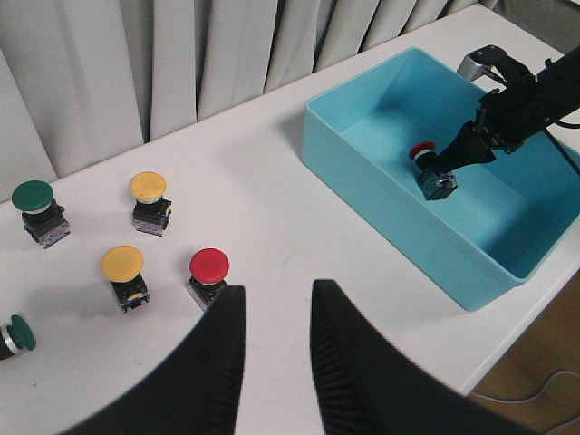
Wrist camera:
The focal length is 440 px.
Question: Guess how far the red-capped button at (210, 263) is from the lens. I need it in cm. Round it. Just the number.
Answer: 44

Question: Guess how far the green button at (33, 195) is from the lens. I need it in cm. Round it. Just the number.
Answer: 46

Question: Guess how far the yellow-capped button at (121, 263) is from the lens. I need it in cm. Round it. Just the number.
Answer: 42

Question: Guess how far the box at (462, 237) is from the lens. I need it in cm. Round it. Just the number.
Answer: 47

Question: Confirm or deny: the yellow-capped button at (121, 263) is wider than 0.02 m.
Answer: yes

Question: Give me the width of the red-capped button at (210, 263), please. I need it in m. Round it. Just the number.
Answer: 0.04

